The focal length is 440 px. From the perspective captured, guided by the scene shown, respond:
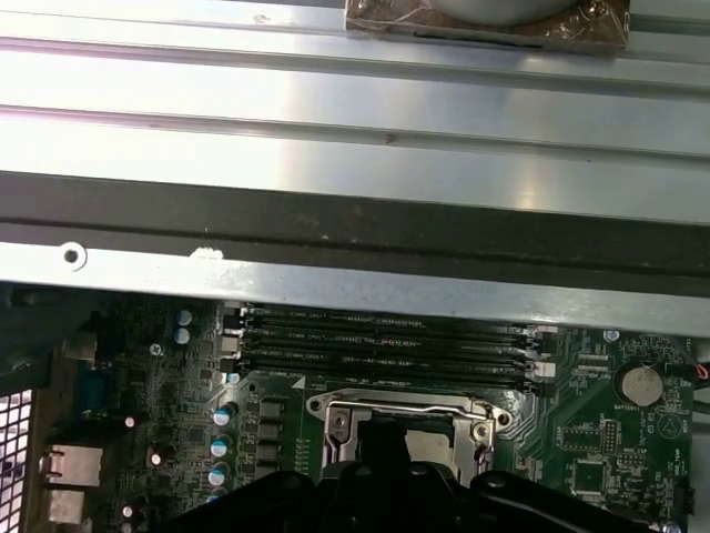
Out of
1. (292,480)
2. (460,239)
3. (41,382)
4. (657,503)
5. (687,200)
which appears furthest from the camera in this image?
(687,200)

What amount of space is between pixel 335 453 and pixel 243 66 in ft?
0.712

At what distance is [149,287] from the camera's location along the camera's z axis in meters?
0.073

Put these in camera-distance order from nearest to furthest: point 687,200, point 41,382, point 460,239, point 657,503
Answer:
point 460,239, point 41,382, point 657,503, point 687,200

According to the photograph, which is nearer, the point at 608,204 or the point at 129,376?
the point at 129,376

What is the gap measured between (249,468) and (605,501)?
179 millimetres

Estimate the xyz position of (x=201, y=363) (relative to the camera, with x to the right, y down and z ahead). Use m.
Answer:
(-0.076, 0.046, 0.220)

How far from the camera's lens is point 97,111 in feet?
0.818

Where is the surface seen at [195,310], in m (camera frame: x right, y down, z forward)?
(-0.079, 0.020, 0.221)

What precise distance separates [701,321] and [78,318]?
189 millimetres

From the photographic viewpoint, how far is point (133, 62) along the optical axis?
25.1 cm

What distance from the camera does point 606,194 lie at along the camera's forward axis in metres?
0.250

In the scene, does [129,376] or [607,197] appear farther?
[607,197]

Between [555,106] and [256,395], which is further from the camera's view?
[555,106]

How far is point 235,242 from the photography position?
73 mm

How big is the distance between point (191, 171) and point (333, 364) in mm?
135

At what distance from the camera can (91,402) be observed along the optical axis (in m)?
0.210

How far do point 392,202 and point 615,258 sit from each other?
38mm

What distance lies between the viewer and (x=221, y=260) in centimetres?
7.3

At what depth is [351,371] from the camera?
0.717ft

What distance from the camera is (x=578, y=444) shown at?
21.9 cm

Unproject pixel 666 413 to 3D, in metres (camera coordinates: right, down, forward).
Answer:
(0.158, 0.072, 0.219)
